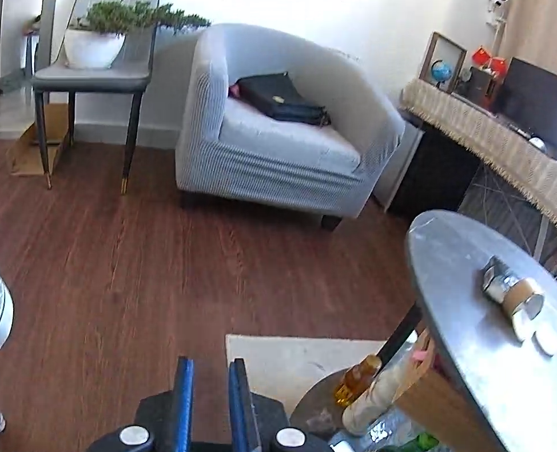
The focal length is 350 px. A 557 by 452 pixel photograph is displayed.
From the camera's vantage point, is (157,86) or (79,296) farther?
(157,86)

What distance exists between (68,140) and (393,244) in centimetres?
150.8

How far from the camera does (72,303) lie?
733mm

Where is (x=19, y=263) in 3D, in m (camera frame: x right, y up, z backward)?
(-0.701, -0.080, -0.769)

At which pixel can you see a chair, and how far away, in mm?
(94, 73), 978 mm

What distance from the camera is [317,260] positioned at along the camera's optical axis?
1.21 metres

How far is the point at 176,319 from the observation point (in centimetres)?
80.6

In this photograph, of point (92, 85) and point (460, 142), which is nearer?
point (92, 85)

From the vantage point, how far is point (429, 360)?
14.16 inches

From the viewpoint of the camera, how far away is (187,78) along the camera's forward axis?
1.42 metres

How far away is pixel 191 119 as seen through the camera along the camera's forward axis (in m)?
0.98

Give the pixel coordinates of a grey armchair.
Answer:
(271, 142)

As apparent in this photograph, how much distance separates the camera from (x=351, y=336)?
0.95 meters

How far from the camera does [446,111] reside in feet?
4.75

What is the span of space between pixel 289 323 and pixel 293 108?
0.73 meters

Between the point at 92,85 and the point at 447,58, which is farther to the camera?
the point at 447,58

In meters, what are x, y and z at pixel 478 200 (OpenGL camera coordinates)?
(1.104, 0.178, -1.699)

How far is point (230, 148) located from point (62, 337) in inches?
27.75

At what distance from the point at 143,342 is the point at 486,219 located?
1.72 metres
